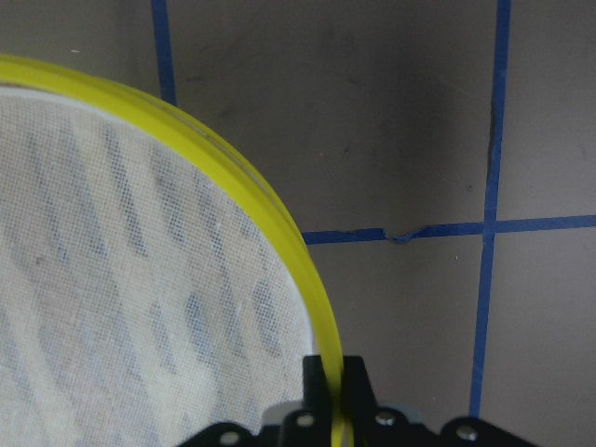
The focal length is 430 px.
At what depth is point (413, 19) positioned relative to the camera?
0.30m

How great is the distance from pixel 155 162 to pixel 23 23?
211mm

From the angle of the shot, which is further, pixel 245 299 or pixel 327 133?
pixel 327 133

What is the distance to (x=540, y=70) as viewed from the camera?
12.29 inches

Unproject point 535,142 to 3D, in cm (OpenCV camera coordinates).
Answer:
(17.6, -5.9, 32.6)

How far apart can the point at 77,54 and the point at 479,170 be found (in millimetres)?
297

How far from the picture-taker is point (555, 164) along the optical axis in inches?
13.06

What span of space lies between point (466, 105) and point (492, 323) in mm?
183

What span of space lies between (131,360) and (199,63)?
0.20m

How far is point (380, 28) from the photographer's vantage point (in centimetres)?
29.6

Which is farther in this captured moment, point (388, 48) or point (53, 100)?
point (388, 48)

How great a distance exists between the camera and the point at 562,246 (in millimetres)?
350

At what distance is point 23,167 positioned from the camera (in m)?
0.15

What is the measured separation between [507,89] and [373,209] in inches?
5.12

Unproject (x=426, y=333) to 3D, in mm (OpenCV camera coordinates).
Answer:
(103, 95, 361)

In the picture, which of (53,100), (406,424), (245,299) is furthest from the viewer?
(245,299)

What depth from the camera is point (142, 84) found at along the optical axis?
29.4 cm

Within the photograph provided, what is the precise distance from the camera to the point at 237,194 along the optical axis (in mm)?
128

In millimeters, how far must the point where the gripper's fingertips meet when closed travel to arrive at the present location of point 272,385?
27

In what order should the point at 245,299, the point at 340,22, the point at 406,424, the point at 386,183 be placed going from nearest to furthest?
the point at 406,424 → the point at 245,299 → the point at 340,22 → the point at 386,183

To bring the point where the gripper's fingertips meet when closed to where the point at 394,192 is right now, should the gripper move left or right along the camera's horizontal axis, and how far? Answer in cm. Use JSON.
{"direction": "right", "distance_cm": 5.8}

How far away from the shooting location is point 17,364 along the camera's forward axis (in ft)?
0.57

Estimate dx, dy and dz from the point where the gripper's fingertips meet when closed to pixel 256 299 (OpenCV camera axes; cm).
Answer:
(-2.9, -3.0, 0.6)

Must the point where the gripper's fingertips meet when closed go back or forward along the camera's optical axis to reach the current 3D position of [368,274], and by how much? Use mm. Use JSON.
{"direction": "forward", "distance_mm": 183}

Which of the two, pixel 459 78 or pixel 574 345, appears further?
pixel 574 345

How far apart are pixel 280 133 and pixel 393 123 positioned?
0.08 meters

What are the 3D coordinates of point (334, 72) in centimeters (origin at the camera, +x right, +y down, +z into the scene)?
(2.2, -10.4, 30.1)
